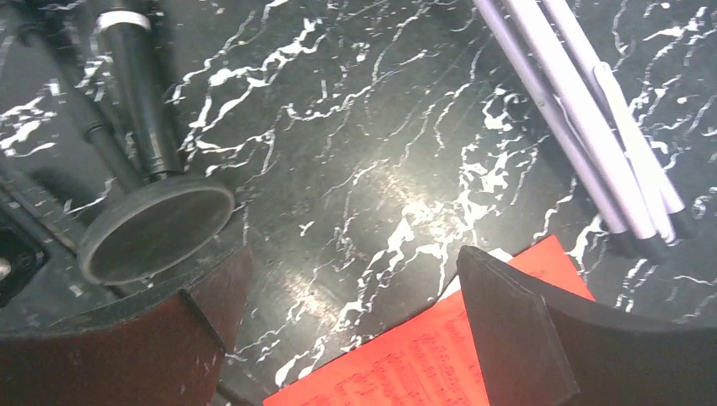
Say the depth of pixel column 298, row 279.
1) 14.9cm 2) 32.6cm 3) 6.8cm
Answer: 2)
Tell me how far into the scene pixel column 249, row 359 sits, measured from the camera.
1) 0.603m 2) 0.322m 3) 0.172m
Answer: 2)
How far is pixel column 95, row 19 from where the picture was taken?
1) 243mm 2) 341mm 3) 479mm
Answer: 2)
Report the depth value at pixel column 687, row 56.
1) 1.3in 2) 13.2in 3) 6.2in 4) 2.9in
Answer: 2)
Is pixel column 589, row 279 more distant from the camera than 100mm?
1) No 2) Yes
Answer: 2)
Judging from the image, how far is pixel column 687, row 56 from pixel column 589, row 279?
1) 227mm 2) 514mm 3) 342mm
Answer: 1)
